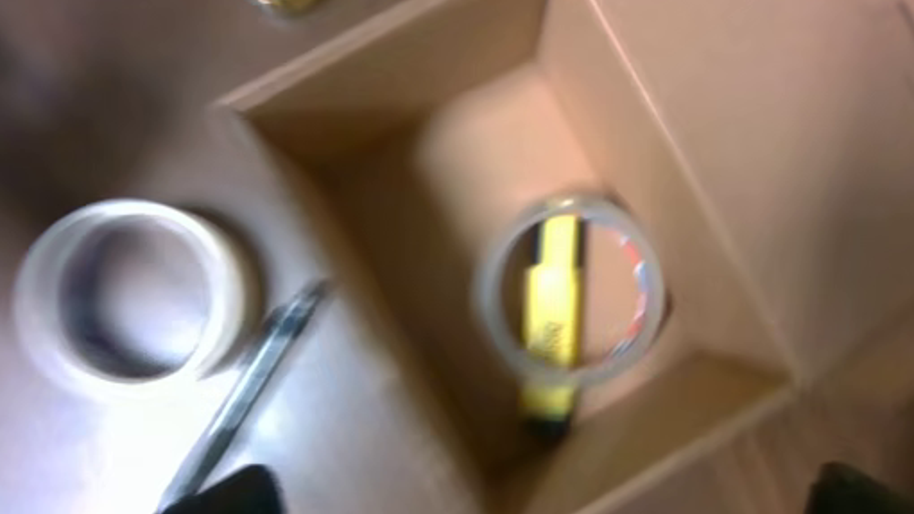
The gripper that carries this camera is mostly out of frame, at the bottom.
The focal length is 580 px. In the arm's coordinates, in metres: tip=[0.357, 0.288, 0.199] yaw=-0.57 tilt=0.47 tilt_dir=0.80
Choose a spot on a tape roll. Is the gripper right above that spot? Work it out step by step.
Tape roll: at (45, 307)
Where the gripper would land: (499, 375)
Error right in the picture ≈ -0.214 m
Error up in the picture ≈ 0.033 m
Picture right, in the arm's axes = (cos(yaw), sin(yaw)) = (cos(-0.57), sin(-0.57)) = (0.842, -0.540)
Picture up, in the arm's axes = (-sin(yaw), cos(yaw)) = (0.540, 0.842)
Move = error right · picture right + error up · picture up = -0.214 · (0.842, -0.540) + 0.033 · (0.540, 0.842) = (-0.162, 0.143) m
Target = tip + move = (0.357, 0.288) + (-0.162, 0.143) = (0.195, 0.431) m
Distance to move = √((-0.162)² + 0.143²) = 0.216 m
Lined up (within 0.02 m)? 0.216 ≥ 0.02, so no
